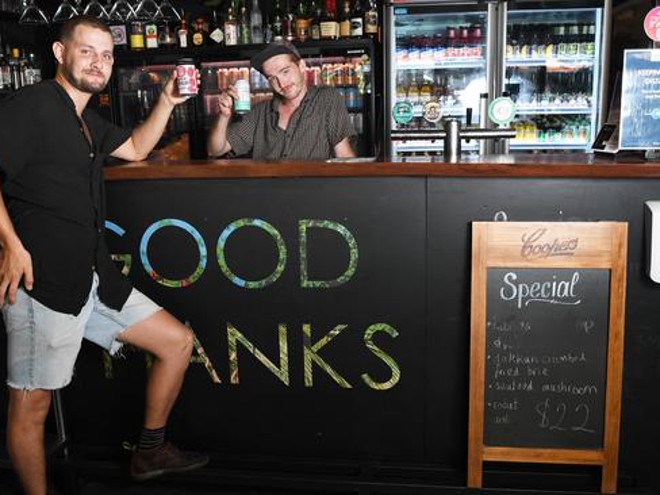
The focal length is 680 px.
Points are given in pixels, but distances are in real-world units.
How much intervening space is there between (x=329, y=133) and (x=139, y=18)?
1511 millimetres

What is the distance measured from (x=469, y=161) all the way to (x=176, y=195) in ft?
3.53

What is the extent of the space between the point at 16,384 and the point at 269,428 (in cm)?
93

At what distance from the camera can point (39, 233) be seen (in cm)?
206

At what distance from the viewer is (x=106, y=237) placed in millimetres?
2609

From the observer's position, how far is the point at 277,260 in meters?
2.51

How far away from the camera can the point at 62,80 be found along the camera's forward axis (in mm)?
2134

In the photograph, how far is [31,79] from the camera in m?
5.35

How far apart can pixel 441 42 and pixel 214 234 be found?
3.20 meters

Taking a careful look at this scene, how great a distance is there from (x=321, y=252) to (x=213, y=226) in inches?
16.3

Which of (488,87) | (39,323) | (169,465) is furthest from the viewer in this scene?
(488,87)

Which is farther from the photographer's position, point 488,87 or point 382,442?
point 488,87

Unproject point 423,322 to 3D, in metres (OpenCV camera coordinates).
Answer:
(0.34, 0.27, 2.48)

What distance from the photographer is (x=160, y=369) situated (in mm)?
2362

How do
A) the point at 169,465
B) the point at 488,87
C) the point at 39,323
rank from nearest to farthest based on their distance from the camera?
the point at 39,323 → the point at 169,465 → the point at 488,87

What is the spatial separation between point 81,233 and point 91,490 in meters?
1.18

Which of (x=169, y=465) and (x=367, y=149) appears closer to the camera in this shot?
(x=169, y=465)

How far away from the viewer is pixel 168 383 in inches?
93.3

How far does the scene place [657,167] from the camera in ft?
7.19

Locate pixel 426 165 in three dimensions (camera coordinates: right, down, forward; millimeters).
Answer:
(332, -280, 2332)

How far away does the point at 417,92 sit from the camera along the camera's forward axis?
5.18 metres

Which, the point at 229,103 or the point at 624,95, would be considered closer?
the point at 624,95

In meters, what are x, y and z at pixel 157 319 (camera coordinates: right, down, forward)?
(-0.59, 0.25, 2.34)
